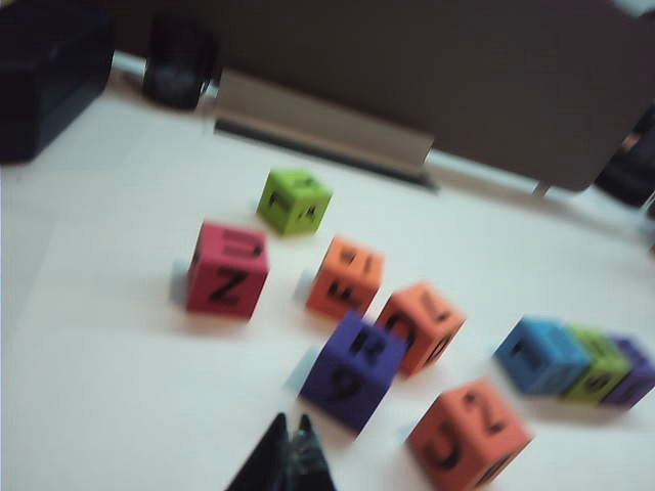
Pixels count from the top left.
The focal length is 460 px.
Moving from the purple block located at column 355, row 367 to the carried block located at column 228, row 270, does the horizontal pixel coordinate increase?
No

After the carried block located at column 228, row 270 and the orange block located at column 469, row 434 trade places, the carried block located at column 228, row 270 ends up on which side of where it started in the image, right or left?
Right

Suppose the image were accidentally flipped top-to-bottom. On which side of centre would the orange block located at column 469, row 434 then be, right or left?
Right

